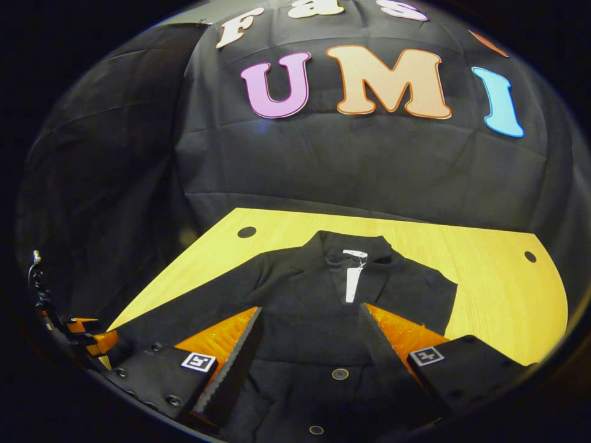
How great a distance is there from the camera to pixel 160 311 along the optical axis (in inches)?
11.78

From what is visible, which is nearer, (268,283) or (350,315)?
(350,315)

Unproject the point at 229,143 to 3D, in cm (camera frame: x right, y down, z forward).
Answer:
(-25.8, -35.3, 72.2)

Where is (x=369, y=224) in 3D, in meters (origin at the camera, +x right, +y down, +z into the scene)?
(0.195, 0.005, 0.512)

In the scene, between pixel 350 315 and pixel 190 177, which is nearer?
pixel 350 315

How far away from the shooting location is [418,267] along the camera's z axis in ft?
1.071

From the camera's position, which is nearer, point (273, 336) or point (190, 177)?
point (273, 336)

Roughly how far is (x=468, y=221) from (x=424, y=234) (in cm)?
26.3

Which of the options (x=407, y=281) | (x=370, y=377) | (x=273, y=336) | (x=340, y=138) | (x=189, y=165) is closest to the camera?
(x=370, y=377)

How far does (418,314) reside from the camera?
0.791 ft

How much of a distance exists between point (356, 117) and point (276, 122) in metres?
0.276

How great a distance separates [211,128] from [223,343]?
2.744ft

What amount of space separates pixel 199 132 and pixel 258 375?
895mm

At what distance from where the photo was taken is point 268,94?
22.92 inches

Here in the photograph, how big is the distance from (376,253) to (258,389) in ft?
1.140

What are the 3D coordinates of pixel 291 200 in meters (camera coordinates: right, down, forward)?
(-0.015, -0.097, 0.800)

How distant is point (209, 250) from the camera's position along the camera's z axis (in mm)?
500

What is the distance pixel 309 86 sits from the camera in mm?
539

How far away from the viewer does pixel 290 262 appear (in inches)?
16.43

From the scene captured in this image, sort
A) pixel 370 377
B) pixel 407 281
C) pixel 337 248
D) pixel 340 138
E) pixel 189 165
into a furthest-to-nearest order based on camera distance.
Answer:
1. pixel 189 165
2. pixel 340 138
3. pixel 337 248
4. pixel 407 281
5. pixel 370 377

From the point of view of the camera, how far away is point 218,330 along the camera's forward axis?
0.322ft

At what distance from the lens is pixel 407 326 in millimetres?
91

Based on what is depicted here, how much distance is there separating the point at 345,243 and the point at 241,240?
26.8 centimetres
